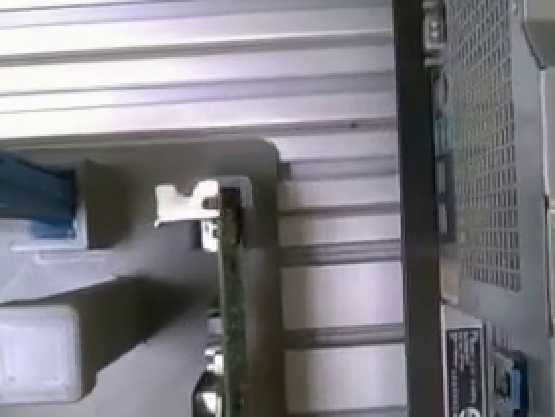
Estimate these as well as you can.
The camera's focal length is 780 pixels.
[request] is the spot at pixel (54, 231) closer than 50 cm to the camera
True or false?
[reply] true
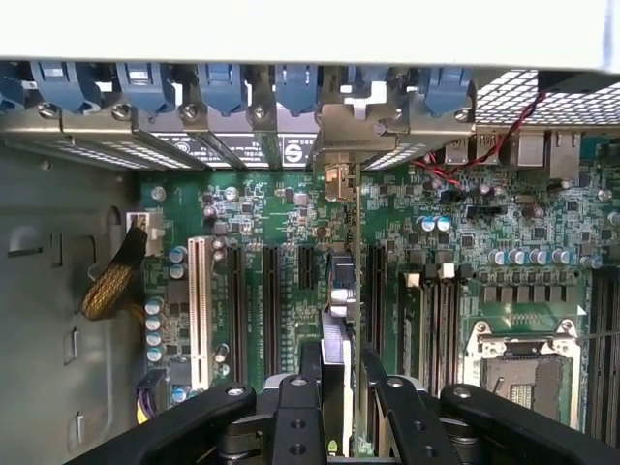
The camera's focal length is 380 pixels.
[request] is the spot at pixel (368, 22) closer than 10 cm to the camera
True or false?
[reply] true
